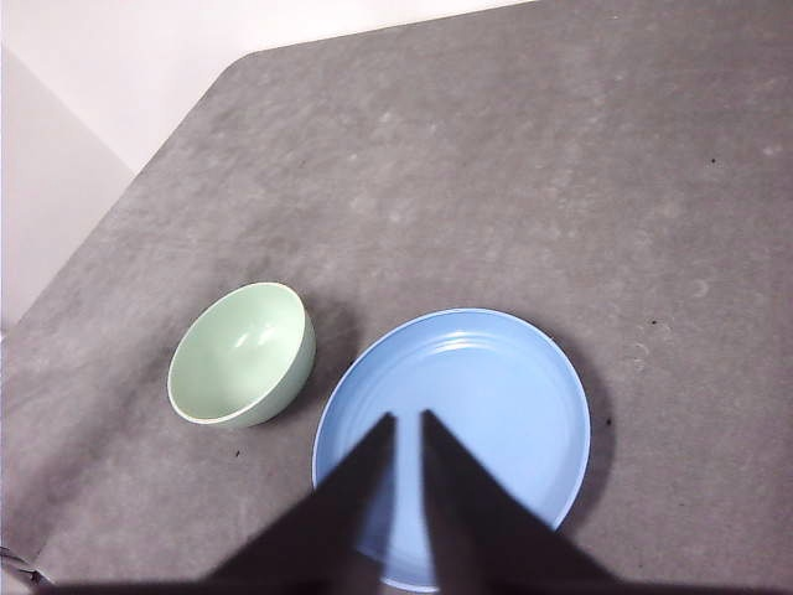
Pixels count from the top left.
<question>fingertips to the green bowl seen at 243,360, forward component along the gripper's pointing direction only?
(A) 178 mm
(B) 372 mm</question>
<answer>B</answer>
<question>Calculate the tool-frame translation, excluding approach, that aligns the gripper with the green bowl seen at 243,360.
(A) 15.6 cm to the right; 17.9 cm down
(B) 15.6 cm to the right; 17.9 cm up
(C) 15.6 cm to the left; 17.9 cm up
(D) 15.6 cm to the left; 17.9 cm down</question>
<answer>D</answer>
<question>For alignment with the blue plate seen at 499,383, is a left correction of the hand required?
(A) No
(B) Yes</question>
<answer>A</answer>
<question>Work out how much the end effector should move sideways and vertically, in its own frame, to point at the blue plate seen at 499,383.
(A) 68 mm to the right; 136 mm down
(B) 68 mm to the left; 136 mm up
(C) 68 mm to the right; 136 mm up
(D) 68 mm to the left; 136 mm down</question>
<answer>A</answer>
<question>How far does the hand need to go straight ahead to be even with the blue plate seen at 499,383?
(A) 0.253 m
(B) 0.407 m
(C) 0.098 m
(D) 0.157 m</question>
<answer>A</answer>
